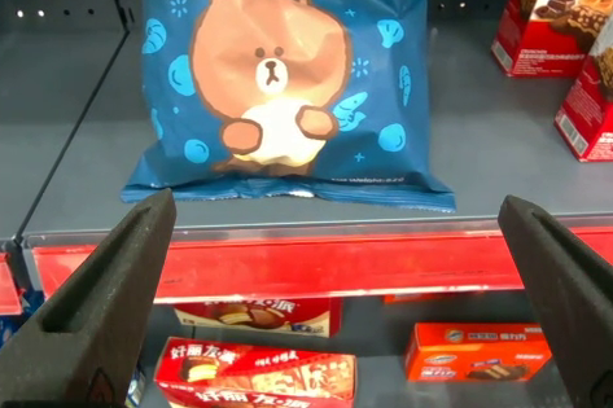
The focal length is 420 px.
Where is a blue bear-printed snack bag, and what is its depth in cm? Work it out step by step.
Position in the image: (284, 65)
Edges: (144, 89), (426, 98)
Size in the image = sqrt((426 - 144)^2 + (98 - 89)^2) = 282 px
True size ≈ 16.7 cm
Depth = focal length * true size / size in the image = 420 * 16.7 / 282 = 24.9 cm
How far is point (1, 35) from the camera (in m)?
0.44
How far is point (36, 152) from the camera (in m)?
0.31
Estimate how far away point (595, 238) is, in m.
0.26
